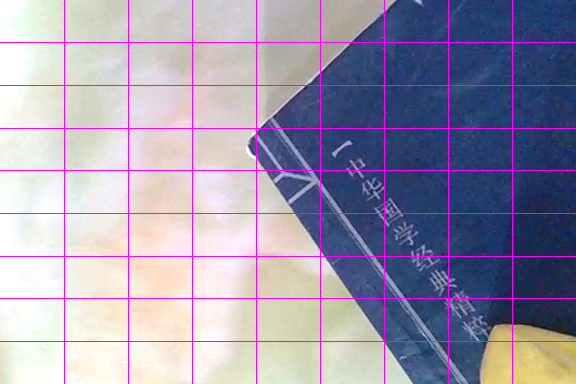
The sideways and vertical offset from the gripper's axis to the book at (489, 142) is 4.6 cm to the right and 3.5 cm up.
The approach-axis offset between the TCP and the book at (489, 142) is 1.8 cm.
